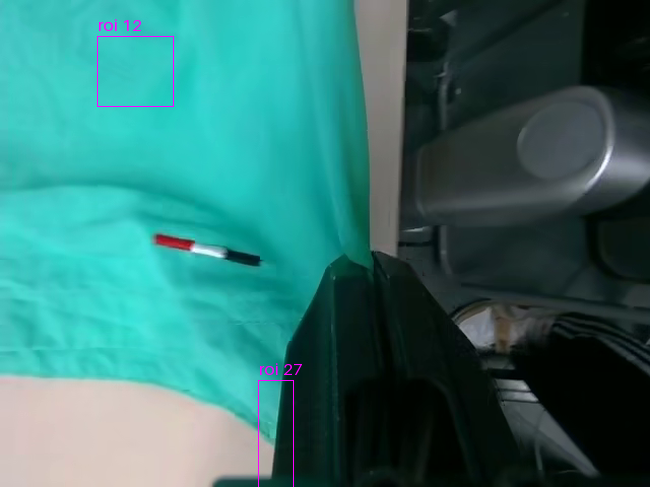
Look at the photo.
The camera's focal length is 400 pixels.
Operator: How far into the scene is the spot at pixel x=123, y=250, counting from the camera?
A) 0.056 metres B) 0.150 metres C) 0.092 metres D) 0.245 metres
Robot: B) 0.150 metres
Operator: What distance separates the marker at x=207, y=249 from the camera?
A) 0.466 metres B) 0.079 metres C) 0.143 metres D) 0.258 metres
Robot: C) 0.143 metres
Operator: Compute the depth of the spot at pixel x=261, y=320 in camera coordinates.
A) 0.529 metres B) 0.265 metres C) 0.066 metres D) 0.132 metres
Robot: D) 0.132 metres
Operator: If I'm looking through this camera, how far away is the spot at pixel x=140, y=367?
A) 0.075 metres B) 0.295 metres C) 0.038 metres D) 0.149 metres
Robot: D) 0.149 metres
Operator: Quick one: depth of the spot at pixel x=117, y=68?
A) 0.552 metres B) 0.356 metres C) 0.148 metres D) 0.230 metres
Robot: C) 0.148 metres
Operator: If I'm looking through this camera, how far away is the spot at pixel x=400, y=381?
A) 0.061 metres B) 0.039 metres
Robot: A) 0.061 metres
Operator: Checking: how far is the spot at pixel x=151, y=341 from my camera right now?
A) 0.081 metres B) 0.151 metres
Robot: B) 0.151 metres
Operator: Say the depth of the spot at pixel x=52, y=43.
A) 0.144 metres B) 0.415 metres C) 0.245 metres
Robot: A) 0.144 metres
